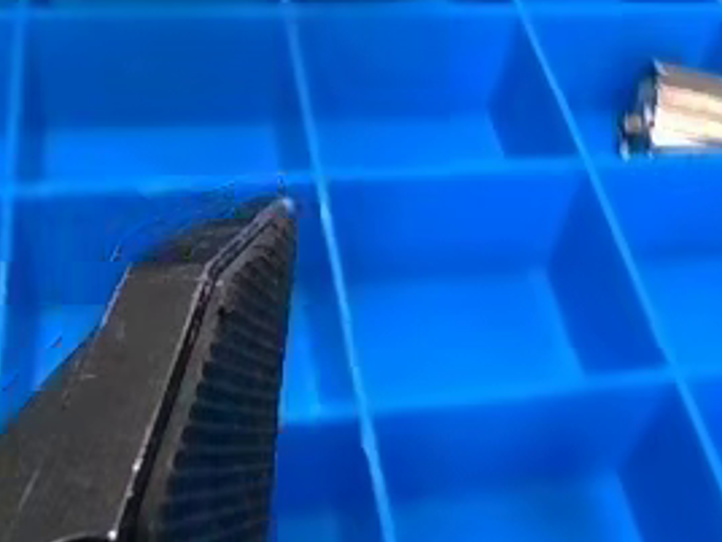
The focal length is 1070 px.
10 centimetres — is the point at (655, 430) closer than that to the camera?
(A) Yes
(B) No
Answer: B
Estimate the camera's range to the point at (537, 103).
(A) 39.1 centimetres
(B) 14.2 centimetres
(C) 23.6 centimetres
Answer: C
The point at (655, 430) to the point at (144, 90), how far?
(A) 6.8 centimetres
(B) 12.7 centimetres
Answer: B
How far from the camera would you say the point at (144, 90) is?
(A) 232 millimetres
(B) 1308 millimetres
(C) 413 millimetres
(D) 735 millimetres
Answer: A
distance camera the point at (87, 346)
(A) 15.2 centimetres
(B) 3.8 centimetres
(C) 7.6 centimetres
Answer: C
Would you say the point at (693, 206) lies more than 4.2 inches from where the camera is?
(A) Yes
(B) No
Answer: A
